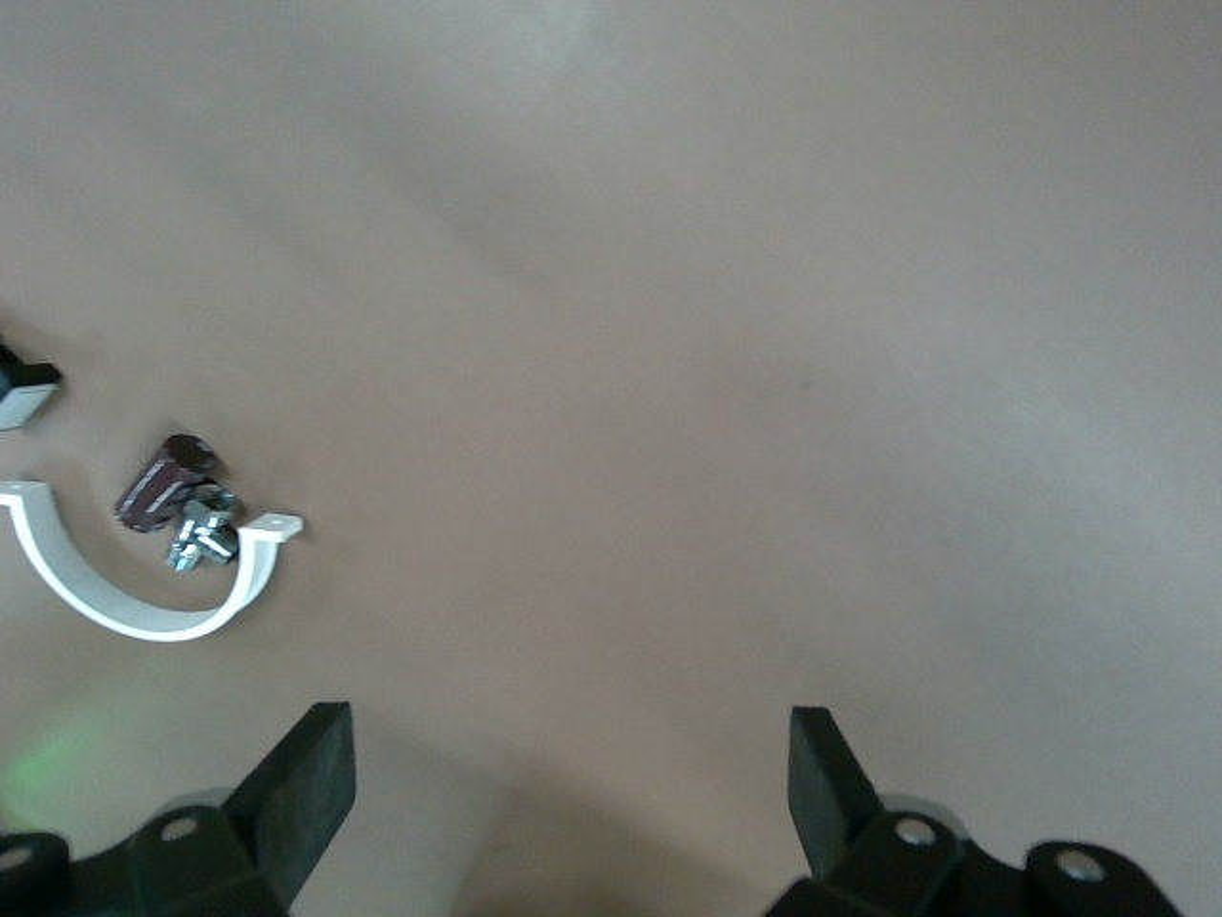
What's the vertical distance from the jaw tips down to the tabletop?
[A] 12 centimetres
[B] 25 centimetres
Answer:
B
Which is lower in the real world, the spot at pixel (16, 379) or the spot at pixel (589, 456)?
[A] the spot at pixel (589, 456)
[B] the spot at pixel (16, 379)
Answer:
A
